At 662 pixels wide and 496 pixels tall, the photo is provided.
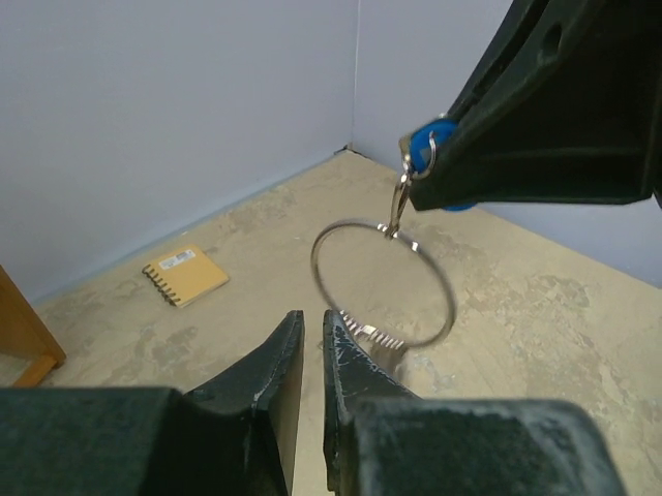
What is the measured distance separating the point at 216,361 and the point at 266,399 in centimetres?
43.7

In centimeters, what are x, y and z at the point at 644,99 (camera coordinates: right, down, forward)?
(8.3, -4.1, 10.6)

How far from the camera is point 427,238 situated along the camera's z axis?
66.0 centimetres

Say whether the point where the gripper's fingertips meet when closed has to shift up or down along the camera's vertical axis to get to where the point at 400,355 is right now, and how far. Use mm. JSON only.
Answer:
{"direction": "down", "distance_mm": 101}

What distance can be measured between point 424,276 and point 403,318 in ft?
0.295

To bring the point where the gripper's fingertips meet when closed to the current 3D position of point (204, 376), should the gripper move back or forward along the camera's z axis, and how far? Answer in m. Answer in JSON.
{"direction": "forward", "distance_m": 0.311}

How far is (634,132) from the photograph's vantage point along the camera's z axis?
11.7 cm

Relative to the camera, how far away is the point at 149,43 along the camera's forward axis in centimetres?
52.5

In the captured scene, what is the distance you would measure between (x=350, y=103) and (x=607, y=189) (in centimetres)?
79.5

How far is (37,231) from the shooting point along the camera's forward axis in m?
0.531

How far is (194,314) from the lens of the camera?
1.728 ft

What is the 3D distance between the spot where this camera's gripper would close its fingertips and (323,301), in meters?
0.405

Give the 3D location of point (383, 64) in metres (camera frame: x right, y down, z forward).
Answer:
(0.091, -0.364, 0.778)

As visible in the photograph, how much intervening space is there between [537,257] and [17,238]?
0.738 m

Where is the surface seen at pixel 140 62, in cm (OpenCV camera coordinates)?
(-26.0, -25.1, 52.8)

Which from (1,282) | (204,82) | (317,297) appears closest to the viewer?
(1,282)

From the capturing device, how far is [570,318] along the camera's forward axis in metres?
0.534

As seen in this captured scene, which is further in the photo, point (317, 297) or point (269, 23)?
point (269, 23)

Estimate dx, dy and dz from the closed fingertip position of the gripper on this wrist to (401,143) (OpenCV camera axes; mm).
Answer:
(33, -66, 5)

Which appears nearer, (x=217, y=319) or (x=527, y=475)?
(x=527, y=475)

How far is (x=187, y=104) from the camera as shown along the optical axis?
0.603m

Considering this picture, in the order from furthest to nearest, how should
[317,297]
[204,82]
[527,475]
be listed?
[204,82] > [317,297] > [527,475]

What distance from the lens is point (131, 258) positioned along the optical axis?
614 millimetres

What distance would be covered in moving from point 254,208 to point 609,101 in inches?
25.12

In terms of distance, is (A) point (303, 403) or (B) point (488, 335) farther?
(B) point (488, 335)

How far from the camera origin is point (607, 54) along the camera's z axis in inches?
4.17

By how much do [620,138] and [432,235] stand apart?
0.551 meters
